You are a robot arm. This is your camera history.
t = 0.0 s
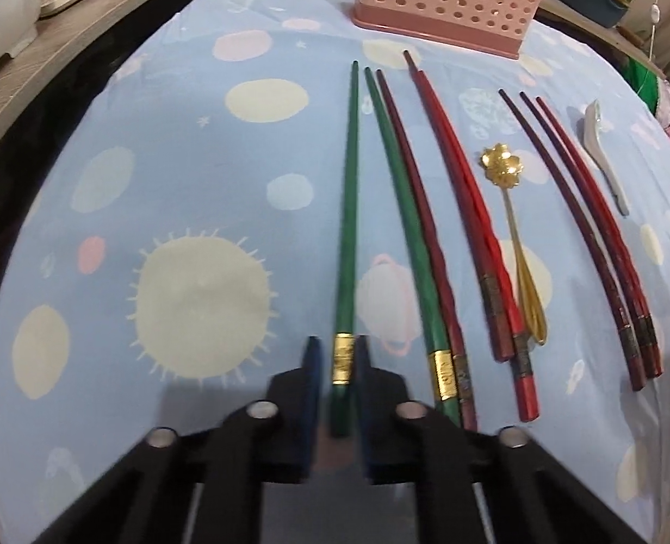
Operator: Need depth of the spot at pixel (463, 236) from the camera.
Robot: 6.1 in.
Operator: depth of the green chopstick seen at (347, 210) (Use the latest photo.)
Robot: 6.1 in.
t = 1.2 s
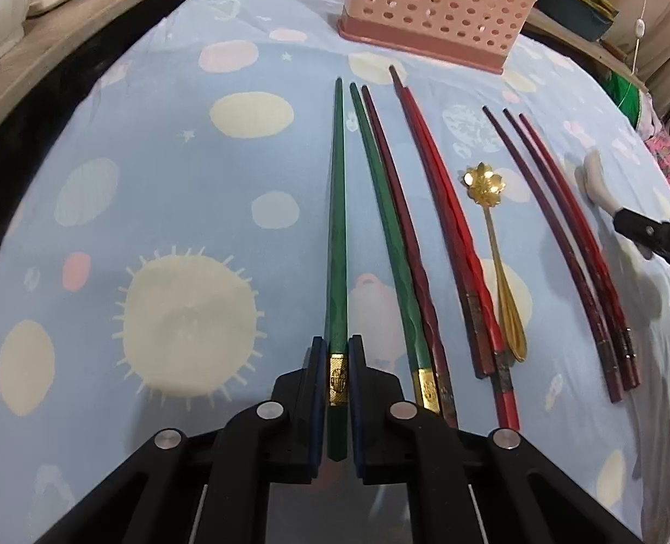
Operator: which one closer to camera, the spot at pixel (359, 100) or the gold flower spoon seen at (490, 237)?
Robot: The gold flower spoon seen at (490, 237).
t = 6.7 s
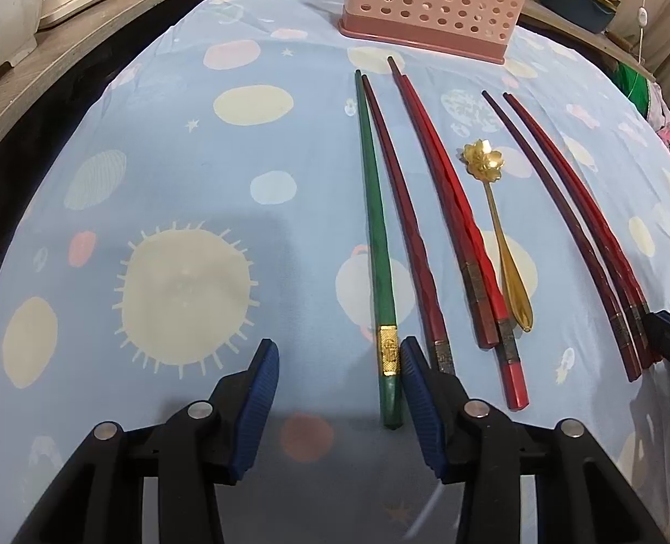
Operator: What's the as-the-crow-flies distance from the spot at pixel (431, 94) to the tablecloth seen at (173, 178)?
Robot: 7.4 in.
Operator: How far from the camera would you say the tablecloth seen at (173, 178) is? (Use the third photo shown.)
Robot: 6.3 in.
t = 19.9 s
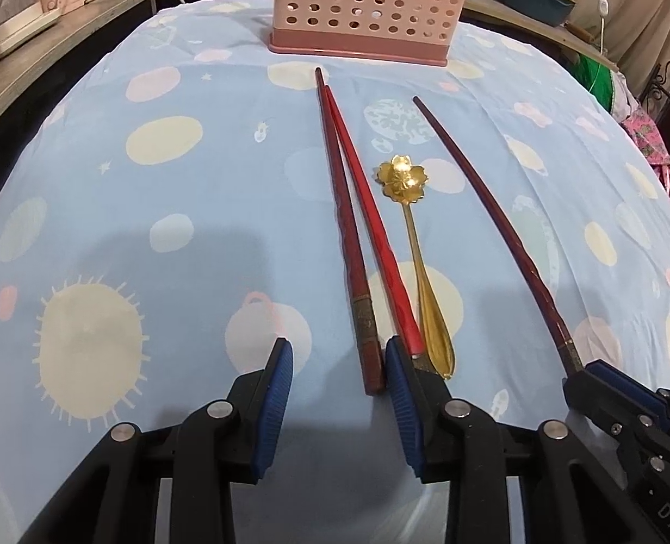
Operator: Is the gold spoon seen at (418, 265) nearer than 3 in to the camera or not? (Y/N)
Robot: N.
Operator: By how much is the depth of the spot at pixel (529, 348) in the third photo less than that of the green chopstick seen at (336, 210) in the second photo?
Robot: 1.4 in.
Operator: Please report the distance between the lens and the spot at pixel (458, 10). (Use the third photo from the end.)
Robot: 8.7 in.
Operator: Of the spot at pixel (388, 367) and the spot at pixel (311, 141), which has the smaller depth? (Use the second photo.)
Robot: The spot at pixel (388, 367).
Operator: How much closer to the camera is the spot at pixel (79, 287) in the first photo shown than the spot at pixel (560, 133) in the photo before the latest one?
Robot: 3.5 in.
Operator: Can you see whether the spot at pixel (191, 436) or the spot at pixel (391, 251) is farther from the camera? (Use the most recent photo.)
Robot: The spot at pixel (391, 251).
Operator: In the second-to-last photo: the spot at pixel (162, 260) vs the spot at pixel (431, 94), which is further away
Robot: The spot at pixel (431, 94).
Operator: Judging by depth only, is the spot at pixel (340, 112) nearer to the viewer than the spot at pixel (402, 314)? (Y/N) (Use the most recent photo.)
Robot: N.
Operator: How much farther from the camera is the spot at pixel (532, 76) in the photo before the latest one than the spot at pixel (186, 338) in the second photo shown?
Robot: 5.7 in.
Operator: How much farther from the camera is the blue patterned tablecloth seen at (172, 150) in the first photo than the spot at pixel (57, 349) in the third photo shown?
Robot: 2.1 in.
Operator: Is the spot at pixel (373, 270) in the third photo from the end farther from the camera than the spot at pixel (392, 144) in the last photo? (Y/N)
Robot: N.
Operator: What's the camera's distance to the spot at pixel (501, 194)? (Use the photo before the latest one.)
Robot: 6.8 in.
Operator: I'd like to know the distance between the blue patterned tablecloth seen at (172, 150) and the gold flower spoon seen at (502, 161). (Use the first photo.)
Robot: 7.4 in.
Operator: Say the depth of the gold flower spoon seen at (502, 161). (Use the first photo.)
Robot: 6.6 in.
